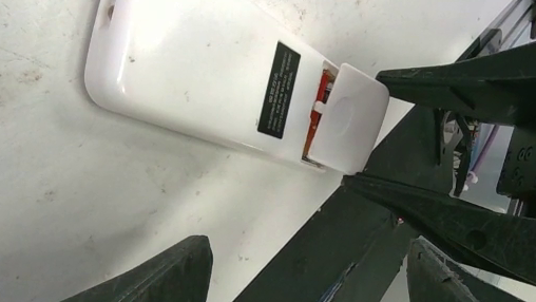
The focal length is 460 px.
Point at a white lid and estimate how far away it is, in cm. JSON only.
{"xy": [355, 108], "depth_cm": 22.0}
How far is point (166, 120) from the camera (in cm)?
14.6
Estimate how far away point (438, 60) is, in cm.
38.3
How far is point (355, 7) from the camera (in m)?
0.258
